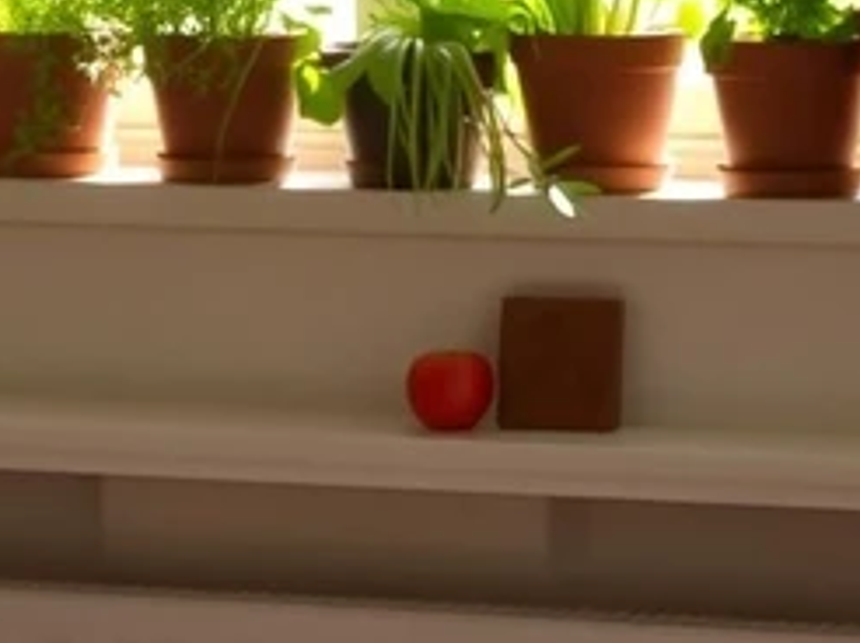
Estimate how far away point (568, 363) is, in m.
3.76
